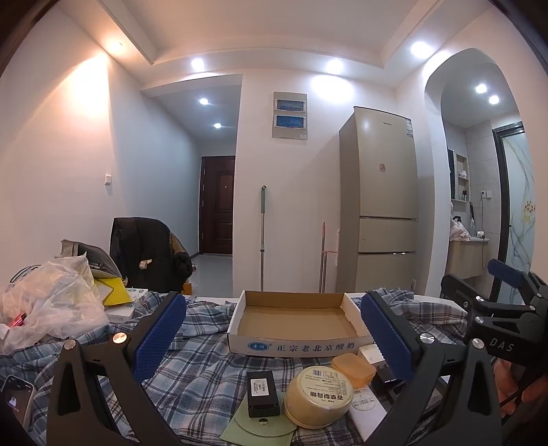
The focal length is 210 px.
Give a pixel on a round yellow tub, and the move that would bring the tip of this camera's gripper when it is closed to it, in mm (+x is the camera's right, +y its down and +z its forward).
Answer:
[316,394], offset (42, 124, 27)

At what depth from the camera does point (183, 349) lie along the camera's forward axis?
0.287 meters

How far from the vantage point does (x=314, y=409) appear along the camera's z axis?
0.142m

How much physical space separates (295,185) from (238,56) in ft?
4.679

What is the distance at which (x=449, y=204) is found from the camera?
54.50 inches

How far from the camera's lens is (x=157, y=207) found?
103.22 inches

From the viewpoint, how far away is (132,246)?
1.250 meters

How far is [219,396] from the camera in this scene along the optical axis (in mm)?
193

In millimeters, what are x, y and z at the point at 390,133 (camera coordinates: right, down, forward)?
(869, -726, 1271)

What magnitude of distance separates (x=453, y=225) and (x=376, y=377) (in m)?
1.971

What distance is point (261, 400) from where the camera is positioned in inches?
6.79

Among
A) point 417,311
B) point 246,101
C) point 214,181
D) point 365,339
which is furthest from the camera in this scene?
point 214,181

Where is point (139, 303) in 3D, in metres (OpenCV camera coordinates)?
(-0.295, 0.157, 0.376)

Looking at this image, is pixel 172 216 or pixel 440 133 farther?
pixel 172 216

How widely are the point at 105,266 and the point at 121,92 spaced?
2.077m

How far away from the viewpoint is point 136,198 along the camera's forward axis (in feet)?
6.802

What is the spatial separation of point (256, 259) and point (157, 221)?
0.889m

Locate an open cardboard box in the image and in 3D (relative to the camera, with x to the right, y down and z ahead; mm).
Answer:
(294, 324), at (41, 187, 394)

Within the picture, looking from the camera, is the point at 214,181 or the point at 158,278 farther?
the point at 214,181
